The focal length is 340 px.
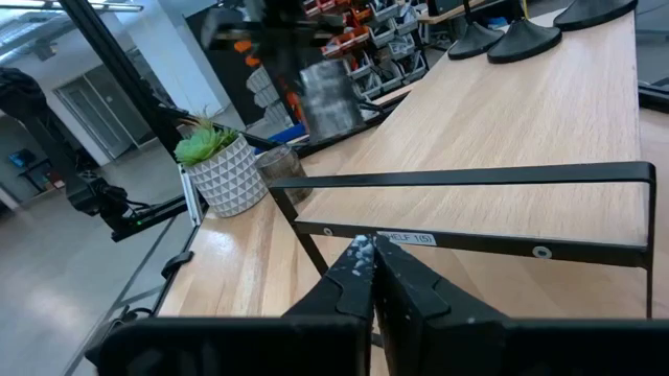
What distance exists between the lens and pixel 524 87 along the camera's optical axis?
0.905ft

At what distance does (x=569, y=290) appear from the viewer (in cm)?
27.6

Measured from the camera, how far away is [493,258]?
33.4 centimetres

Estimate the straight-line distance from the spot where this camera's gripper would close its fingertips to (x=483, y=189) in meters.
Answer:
0.111

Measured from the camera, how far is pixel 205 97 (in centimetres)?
544.8

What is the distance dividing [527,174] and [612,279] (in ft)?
0.703

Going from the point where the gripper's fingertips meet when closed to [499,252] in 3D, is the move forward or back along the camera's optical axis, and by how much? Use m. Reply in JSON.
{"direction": "forward", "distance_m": 0.054}

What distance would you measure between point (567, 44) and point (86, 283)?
3.826m

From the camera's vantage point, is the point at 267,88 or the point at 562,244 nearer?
the point at 562,244

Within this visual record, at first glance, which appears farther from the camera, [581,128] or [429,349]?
[581,128]

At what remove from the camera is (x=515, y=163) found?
198 mm

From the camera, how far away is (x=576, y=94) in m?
0.234

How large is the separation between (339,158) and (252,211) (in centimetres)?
20.8

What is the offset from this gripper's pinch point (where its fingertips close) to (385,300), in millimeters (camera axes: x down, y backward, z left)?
(8, 28, -1)

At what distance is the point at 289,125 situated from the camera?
3099mm

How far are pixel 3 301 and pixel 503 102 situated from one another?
491.0 centimetres

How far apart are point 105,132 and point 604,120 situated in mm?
6273

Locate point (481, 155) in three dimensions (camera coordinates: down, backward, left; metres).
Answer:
(-0.024, -0.221, -0.095)

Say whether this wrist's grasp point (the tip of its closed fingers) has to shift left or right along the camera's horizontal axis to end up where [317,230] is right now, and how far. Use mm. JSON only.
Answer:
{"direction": "left", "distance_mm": 24}

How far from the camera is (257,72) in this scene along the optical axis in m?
3.055

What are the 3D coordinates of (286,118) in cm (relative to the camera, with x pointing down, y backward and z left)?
(-67.3, -311.6, 45.2)

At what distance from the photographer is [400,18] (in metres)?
2.341

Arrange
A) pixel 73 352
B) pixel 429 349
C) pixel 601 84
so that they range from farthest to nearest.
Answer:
pixel 73 352 > pixel 601 84 > pixel 429 349

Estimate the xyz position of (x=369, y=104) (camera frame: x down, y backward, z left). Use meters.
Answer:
(-0.210, -0.820, -0.082)

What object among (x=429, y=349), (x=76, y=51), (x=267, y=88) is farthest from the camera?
(x=76, y=51)

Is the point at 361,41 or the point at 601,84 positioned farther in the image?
the point at 361,41

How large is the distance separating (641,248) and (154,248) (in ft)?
11.595
